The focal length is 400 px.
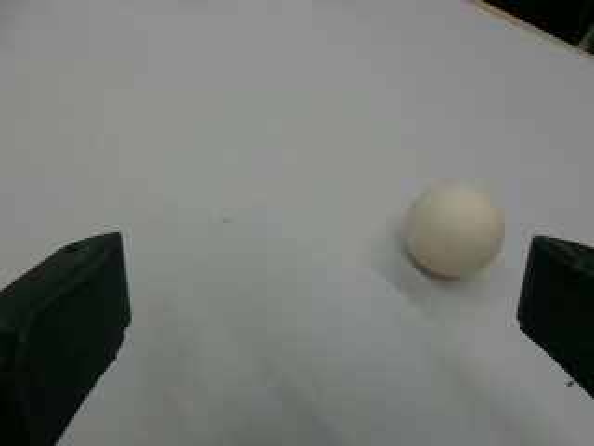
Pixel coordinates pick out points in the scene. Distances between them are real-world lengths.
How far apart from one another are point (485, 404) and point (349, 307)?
0.06m

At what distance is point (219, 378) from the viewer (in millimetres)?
136

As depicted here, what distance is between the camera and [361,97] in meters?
0.26

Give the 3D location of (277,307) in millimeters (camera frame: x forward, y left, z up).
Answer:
(156, 8, -33)

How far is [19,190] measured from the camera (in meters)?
0.17

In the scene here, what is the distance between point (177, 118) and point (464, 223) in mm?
155

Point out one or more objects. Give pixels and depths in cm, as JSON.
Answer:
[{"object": "small cream ball", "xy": [455, 227], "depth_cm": 16.0}]

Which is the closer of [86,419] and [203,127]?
[86,419]

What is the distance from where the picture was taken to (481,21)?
388 millimetres

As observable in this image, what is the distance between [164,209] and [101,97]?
90 millimetres

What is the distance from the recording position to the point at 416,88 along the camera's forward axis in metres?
0.28

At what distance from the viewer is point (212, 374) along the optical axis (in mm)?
136

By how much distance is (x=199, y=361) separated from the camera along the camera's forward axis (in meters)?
0.14

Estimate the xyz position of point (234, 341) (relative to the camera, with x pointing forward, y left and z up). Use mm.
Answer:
(145, 22, -43)

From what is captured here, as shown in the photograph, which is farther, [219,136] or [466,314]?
[219,136]

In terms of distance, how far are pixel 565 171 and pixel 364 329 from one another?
0.597ft

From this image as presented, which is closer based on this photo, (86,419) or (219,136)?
(86,419)

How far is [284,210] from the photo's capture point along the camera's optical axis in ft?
0.62
